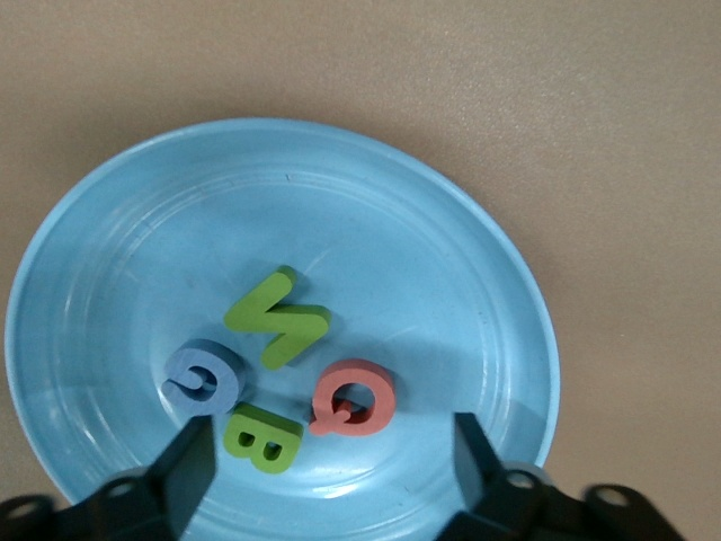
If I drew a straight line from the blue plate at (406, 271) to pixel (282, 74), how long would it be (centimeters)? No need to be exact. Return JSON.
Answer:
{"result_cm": 8}
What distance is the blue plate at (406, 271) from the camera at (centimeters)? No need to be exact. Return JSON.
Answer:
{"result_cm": 16}
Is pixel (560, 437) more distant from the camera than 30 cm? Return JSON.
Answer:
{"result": false}
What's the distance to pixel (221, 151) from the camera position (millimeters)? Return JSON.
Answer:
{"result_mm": 139}
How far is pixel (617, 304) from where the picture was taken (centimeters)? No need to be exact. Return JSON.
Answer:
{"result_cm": 17}
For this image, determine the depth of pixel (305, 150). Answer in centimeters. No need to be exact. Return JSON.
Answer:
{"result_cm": 14}
